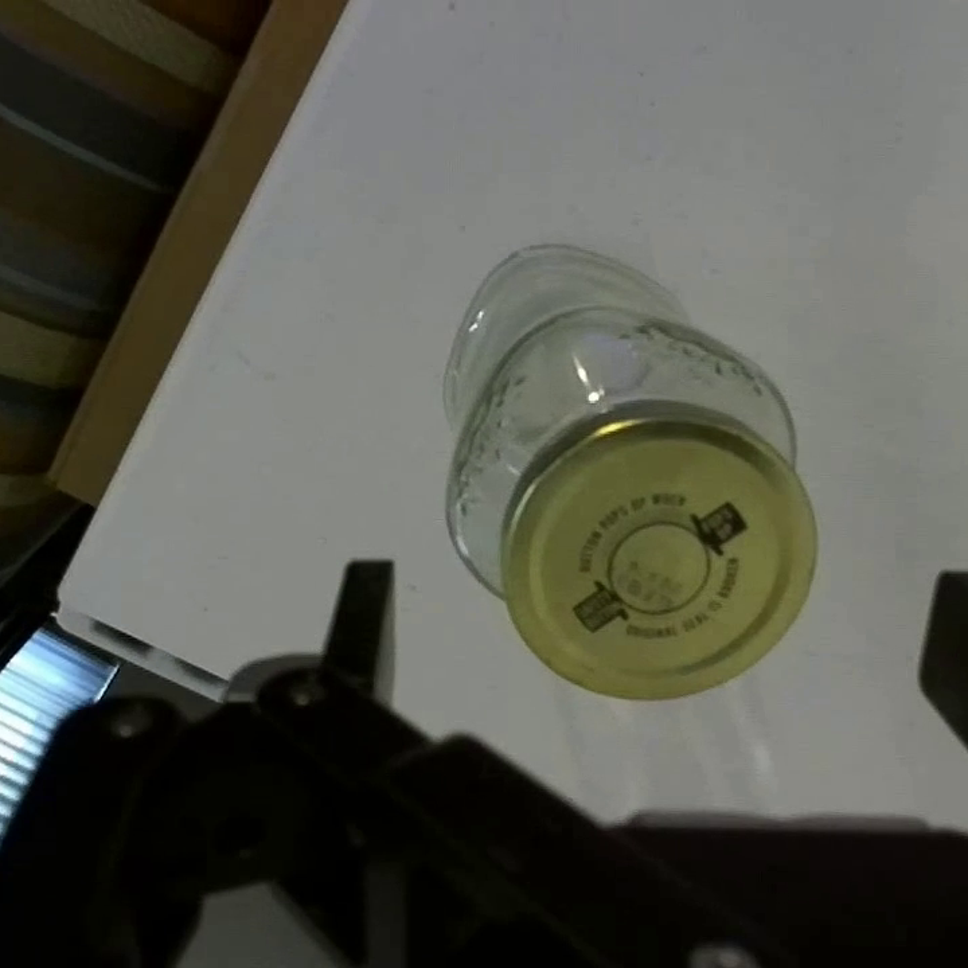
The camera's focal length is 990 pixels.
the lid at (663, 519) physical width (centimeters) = 6.4
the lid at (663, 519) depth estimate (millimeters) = 196
